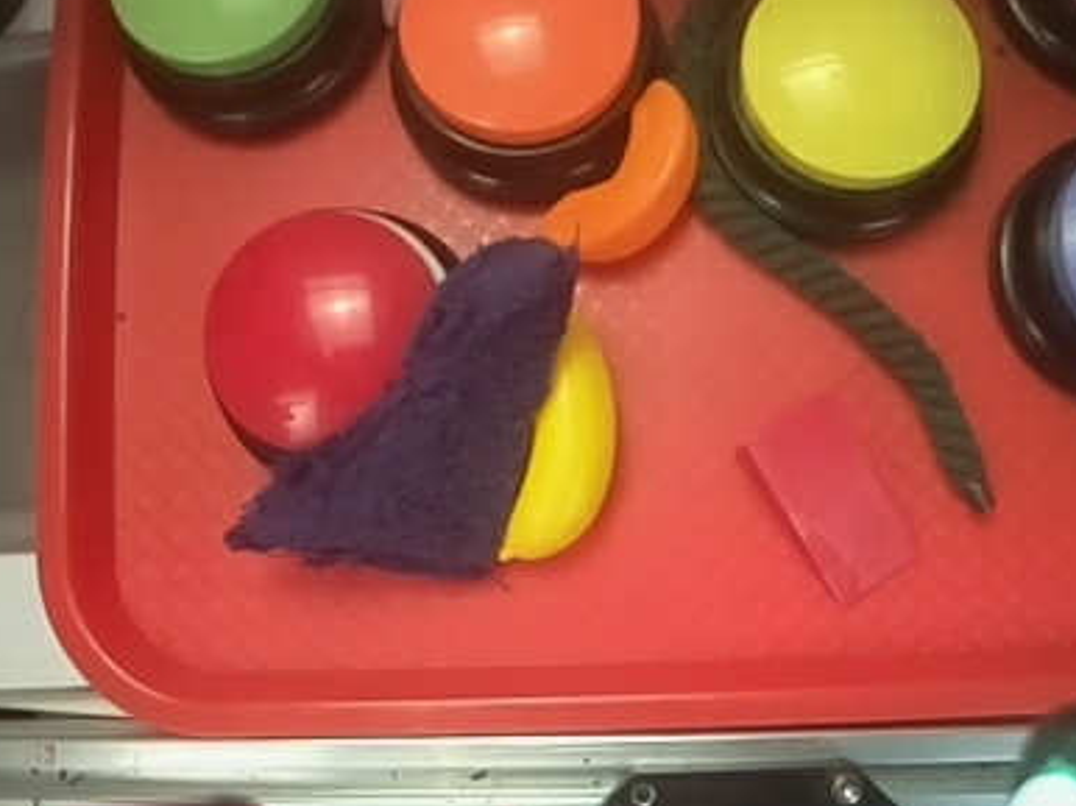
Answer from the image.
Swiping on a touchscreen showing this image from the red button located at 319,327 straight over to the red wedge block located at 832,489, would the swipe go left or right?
Right.
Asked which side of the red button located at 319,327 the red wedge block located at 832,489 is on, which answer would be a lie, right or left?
Left.
